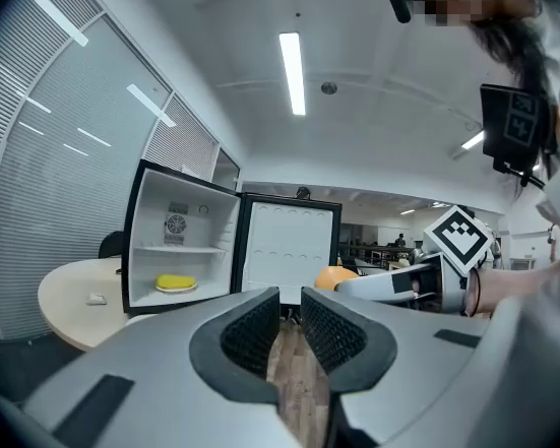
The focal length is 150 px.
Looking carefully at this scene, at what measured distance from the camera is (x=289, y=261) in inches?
23.82

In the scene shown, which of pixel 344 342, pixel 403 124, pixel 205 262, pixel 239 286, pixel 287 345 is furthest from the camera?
pixel 403 124

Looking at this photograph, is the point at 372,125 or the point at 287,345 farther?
the point at 372,125

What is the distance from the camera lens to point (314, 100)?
7.370 feet

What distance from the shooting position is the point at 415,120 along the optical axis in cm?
200.3

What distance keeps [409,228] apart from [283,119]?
4553 millimetres

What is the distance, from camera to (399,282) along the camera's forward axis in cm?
11.9

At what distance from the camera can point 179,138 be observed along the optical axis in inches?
57.51

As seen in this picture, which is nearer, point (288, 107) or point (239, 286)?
point (239, 286)

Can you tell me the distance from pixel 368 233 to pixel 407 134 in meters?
2.708

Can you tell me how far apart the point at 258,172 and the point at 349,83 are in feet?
7.346

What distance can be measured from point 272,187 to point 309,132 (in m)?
1.437

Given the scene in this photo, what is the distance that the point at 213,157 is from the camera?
2.156 metres

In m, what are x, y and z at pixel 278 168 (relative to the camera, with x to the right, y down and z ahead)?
(-0.027, -1.131, 2.972)

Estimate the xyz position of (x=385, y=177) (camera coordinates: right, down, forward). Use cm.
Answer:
(206.9, -89.1, 253.3)

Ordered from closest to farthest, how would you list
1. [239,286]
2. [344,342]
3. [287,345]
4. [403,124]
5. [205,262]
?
1. [344,342]
2. [239,286]
3. [205,262]
4. [287,345]
5. [403,124]

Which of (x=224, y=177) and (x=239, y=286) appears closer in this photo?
(x=239, y=286)

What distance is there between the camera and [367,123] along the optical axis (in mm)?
2509

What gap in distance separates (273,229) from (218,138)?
2258 millimetres

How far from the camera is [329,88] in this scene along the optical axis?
4.533 feet

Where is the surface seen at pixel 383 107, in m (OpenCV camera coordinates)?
(1.903, -2.133, 2.004)

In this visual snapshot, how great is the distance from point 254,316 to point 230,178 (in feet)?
10.556

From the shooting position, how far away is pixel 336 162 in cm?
273.3
